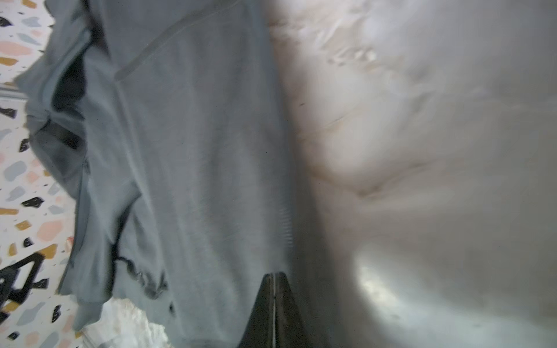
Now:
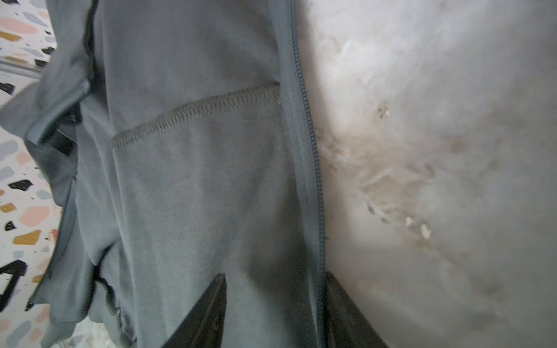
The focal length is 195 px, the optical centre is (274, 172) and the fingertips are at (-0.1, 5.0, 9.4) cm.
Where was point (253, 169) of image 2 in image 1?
[233, 62]
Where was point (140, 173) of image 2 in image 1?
[142, 97]
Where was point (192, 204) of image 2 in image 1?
[189, 107]
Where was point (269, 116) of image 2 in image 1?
[240, 16]
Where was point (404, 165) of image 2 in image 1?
[349, 11]
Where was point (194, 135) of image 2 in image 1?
[182, 46]
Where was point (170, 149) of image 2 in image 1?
[164, 66]
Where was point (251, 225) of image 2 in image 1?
[239, 113]
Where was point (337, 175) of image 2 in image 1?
[301, 47]
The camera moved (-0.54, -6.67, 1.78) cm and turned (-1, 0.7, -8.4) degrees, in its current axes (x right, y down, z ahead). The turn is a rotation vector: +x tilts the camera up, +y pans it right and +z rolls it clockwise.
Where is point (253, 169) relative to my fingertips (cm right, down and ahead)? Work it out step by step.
Match in image 1: (233, 62)
Lens distortion: small
With the camera's turn undone = (233, 62) rotated by (1, -0.7, 8.4) degrees = (247, 52)
Shift in y = 52 - 169 = -117 px
Pixels from centre = 52 - 172 = -120 px
Depth = (focal length * move down - pixels from centre * move ahead) / shift = (195 * (-6.67) - (-120) * 1.78) / (-117) = (-1300.65 - (-213.6)) / (-117) = -1087.05 / (-117) = 9.3 cm
Right of the camera = (x - centre x) * depth / focal length = (253 - 274) * 9.3 / 195 = -1.0 cm
Down from the camera = (y - centre y) * depth / focal length = (169 - 172) * 9.3 / 195 = -0.1 cm
From the fingertips = (right, down, depth) - fingertips = (-1.0, -0.1, 9.3) - (-0.1, 5.0, 9.4) = (-0.9, -5.1, -0.1) cm
Is that point where the fingertips would close? no
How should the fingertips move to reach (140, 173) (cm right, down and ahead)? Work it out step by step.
Match in image 1: (142, 97)
Lens distortion: small
With the camera's turn undone = (142, 97) rotated by (1, -0.7, 8.4) degrees = (150, 73)
Shift in y = 73 - 173 = -100 px
Pixels from centre = 73 - 172 = -99 px
Depth = (focal length * move down - pixels from centre * move ahead) / shift = (195 * (-6.67) - (-99) * 1.78) / (-100) = (-1300.65 - (-176.22)) / (-100) = -1124.43 / (-100) = 11.2 cm
Right of the camera = (x - centre x) * depth / focal length = (140 - 274) * 11.2 / 195 = -7.7 cm
Down from the camera = (y - centre y) * depth / focal length = (173 - 172) * 11.2 / 195 = 0.1 cm
From the fingertips = (right, down, depth) - fingertips = (-7.7, 0.1, 11.2) - (-0.1, 5.0, 9.4) = (-7.6, -4.9, 1.8) cm
Is that point where the fingertips would close? no
